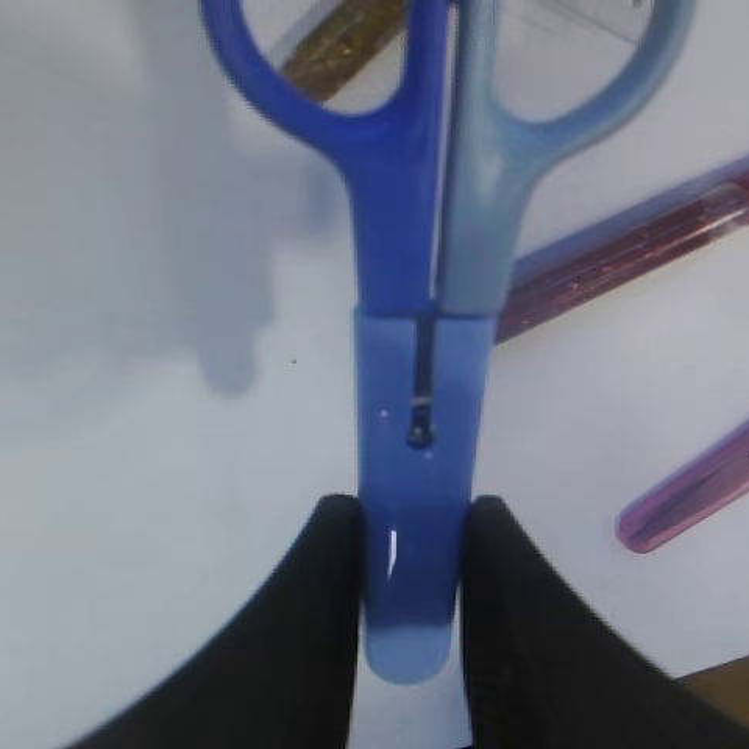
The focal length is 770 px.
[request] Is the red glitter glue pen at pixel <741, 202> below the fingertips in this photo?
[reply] No.
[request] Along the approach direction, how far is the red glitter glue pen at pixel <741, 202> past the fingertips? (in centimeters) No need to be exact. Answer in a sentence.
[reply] Ignoring sideways offset, the red glitter glue pen at pixel <741, 202> is ahead of the fingertips along the tool axis by 12cm.
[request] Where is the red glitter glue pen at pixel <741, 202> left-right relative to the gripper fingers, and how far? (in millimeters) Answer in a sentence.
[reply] The lateral offset of the red glitter glue pen at pixel <741, 202> from the gripper fingertips is 94mm to the right.
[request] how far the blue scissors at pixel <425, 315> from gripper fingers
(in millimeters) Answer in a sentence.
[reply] The blue scissors at pixel <425, 315> sits 43mm from the gripper's fingertips.
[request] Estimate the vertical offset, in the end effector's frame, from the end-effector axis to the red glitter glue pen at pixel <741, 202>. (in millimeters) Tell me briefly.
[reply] Shift 33mm up.
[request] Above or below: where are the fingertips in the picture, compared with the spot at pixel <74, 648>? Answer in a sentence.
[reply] The fingertips appear above the spot at pixel <74, 648> in the picture.
